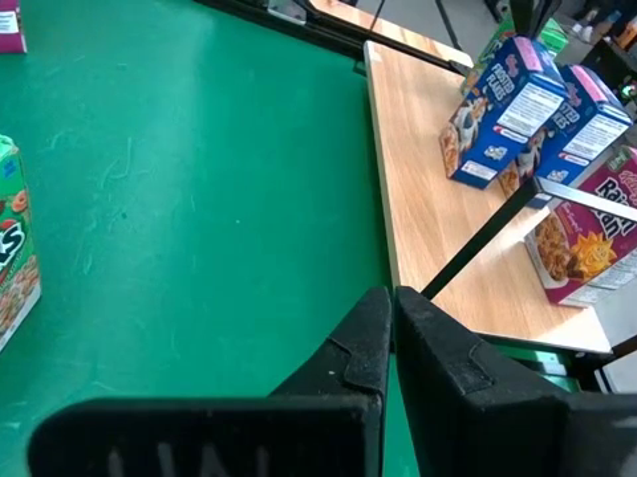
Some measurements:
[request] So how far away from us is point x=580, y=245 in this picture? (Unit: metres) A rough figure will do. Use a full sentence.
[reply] Point x=580, y=245 lies at roughly 0.33m from the camera.
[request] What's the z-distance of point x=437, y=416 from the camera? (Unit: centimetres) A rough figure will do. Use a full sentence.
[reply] Along the camera's viewing axis, point x=437, y=416 is 7cm out.
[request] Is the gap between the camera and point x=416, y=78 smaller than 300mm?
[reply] no
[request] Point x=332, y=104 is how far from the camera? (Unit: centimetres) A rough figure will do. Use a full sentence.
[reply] Point x=332, y=104 lies at roughly 51cm from the camera.
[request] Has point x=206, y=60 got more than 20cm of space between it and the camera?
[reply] yes
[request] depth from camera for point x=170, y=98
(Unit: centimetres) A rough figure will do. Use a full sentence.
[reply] The camera is separated from point x=170, y=98 by 42cm.
